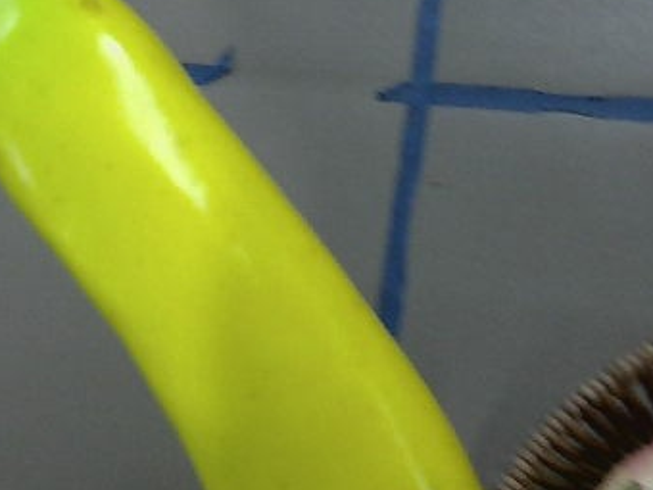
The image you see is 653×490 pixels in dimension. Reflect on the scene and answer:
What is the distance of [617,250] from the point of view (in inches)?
13.37

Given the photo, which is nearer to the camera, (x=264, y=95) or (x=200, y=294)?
(x=200, y=294)

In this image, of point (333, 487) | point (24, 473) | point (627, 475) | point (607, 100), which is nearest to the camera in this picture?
point (333, 487)

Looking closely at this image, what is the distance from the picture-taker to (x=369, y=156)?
366 millimetres

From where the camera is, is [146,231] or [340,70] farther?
[340,70]

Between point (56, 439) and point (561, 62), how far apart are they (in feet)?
0.848

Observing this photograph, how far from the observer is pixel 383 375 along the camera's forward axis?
0.132 meters

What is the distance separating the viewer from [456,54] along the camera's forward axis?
0.365 metres

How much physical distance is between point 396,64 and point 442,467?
10.36 inches

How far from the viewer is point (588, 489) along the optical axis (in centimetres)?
30.4

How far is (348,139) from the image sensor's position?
369mm

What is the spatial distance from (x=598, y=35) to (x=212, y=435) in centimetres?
27.8

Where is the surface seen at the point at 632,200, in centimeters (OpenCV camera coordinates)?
(11.7, -1.7, 34.1)

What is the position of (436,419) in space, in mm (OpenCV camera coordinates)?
(16, 26, 136)

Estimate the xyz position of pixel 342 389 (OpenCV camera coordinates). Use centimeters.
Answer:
(0.2, 2.0, 12.9)

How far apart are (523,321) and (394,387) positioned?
220mm

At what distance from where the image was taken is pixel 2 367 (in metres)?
0.385

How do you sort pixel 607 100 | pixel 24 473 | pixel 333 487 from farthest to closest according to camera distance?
pixel 24 473
pixel 607 100
pixel 333 487

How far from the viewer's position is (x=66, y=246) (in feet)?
0.459

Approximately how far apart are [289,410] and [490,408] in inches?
8.83

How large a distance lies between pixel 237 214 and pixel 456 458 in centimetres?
4.8

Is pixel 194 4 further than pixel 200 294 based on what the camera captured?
Yes

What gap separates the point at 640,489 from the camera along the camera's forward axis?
27.0 centimetres
